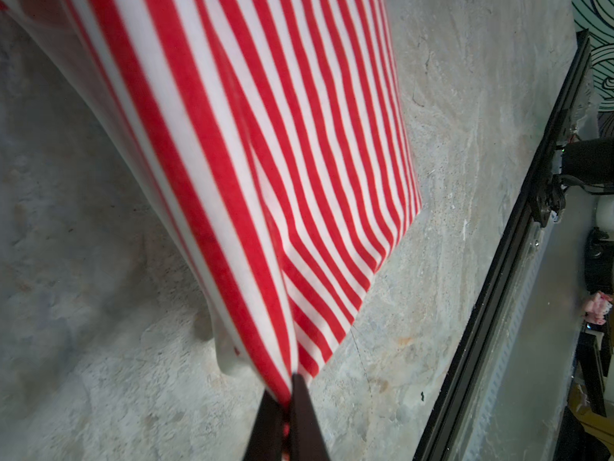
Question: Work out which of the point at (73, 289) and the black frame rail near (488, 304) is closer to the camera.
Answer: the point at (73, 289)

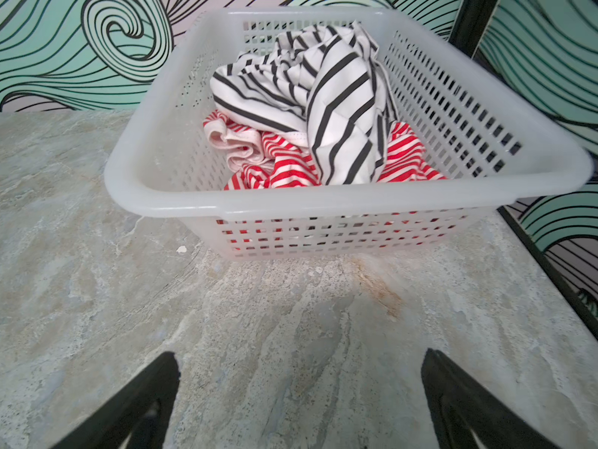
Question: Work out which of the point at (568, 331) and the point at (546, 109) is closer to the camera.
Answer: the point at (568, 331)

